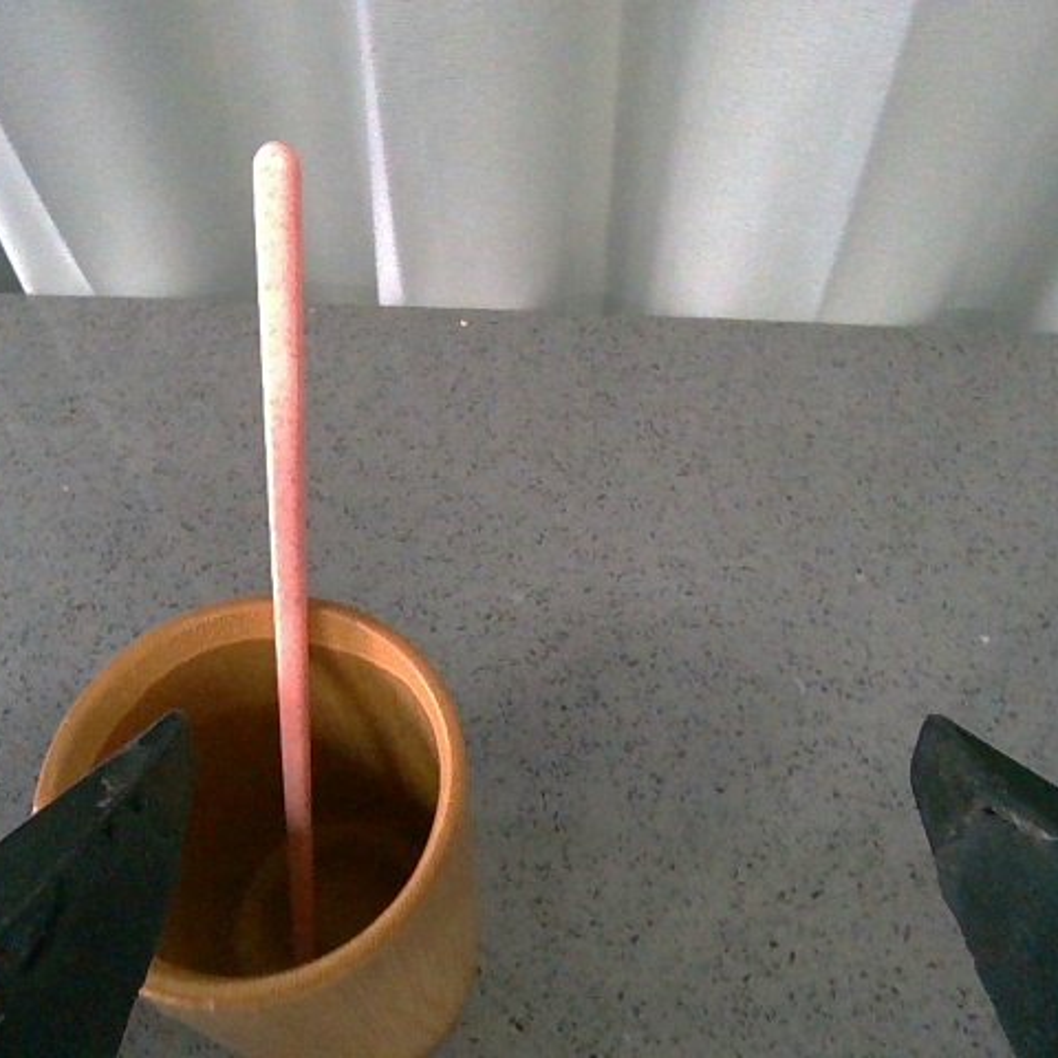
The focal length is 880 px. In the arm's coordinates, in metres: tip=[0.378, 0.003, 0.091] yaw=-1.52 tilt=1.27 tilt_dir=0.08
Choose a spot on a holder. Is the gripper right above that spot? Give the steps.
Holder: at (386, 929)
Spot straight below the gripper: below the picture
Offset right in the picture ≈ -0.025 m
Offset up in the picture ≈ -0.001 m
Picture right, in the arm's axes = (cos(yaw), sin(yaw)) = (cos(-1.52), sin(-1.52)) = (0.051, -0.999)
Picture up, in the arm's axes = (-sin(yaw), cos(yaw)) = (0.999, 0.051)
Move = offset right · picture right + offset up · picture up = -0.025 · (0.051, -0.999) + (-0.001) · (0.999, 0.051) = (-0.002, 0.025) m
Goal = tip + move = (0.378, 0.003) + (-0.002, 0.025) = (0.376, 0.028) m
Length of the move = √((-0.002)² + 0.025²) = 0.025 m
Lined up (within 0.02 m)? 0.025 ≥ 0.02, so no
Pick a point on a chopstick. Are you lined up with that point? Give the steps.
Chopstick: at (281, 488)
Spot straight below the gripper: below the picture
Offset right in the picture ≈ -0.046 m
Offset up in the picture ≈ 0.066 m
Picture right, in the arm's axes = (cos(yaw), sin(yaw)) = (cos(-1.52), sin(-1.52)) = (0.051, -0.999)
Picture up, in the arm's axes = (-sin(yaw), cos(yaw)) = (0.999, 0.051)
Move = offset right · picture right + offset up · picture up = -0.046 · (0.051, -0.999) + 0.066 · (0.999, 0.051) = (0.064, 0.049) m
Goal = tip + move = (0.378, 0.003) + (0.064, 0.049) = (0.442, 0.052) m
Length of the move = √(0.064² + 0.049²) = 0.081 m
Lined up (within 0.02 m)? 0.081 ≥ 0.02, so no
